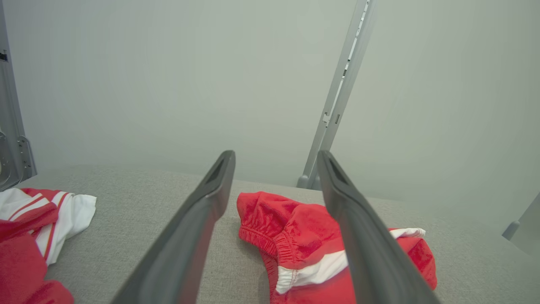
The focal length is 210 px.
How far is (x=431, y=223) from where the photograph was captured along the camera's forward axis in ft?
1.52

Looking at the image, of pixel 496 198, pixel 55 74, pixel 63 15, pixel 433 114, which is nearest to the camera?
pixel 63 15

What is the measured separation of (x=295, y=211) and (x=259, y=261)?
0.09 m

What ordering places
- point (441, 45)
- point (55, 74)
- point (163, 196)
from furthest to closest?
point (441, 45)
point (55, 74)
point (163, 196)

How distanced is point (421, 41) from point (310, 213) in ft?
2.41

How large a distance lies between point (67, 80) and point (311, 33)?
764 mm

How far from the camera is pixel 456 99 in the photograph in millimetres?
747

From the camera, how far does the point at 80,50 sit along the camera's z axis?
1.880 ft

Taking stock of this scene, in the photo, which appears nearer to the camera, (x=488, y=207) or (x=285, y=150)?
(x=285, y=150)

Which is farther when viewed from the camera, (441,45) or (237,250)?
(441,45)

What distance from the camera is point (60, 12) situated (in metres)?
0.53

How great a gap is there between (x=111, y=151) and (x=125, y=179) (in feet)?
1.39

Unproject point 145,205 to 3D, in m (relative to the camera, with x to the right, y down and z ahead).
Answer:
(-0.200, 0.098, 0.324)

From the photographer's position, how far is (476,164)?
0.86m

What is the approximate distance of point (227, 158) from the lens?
9.8 cm

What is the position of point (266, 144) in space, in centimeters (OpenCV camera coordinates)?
(-1.4, -0.3, 74.9)

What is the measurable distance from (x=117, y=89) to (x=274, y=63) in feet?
1.64

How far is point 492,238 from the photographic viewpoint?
0.46 metres

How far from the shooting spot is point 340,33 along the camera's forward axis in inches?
25.03

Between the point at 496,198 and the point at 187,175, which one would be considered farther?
the point at 496,198

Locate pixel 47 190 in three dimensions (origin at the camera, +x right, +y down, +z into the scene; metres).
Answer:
(-0.317, 0.065, 0.275)

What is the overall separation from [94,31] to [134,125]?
28.8cm

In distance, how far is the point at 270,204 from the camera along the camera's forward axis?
27.8 cm
